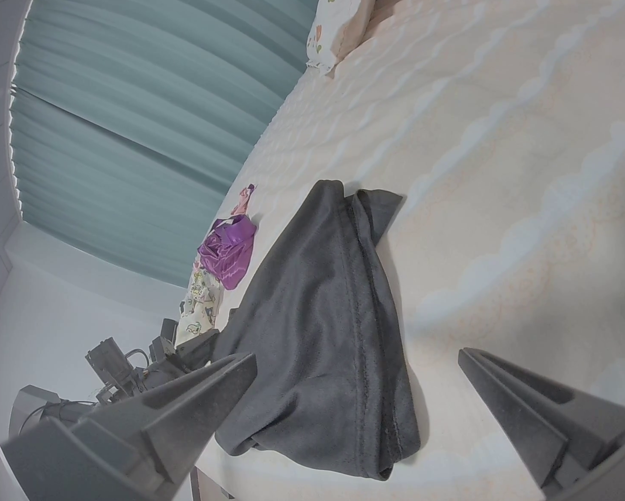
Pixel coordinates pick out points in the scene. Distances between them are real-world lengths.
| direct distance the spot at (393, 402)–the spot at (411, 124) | 0.213 m |
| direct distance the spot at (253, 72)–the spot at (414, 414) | 1.681 m |
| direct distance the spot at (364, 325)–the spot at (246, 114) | 1.660 m |
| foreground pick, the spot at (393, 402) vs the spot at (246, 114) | the spot at (393, 402) |
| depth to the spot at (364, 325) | 0.129 m |
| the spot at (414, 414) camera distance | 0.091 m |
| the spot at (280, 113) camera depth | 0.919 m |
